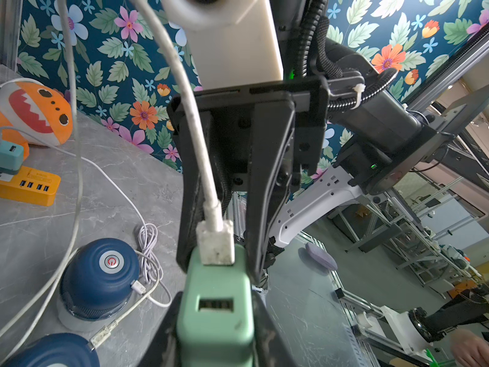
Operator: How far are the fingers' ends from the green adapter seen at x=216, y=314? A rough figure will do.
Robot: 3 cm
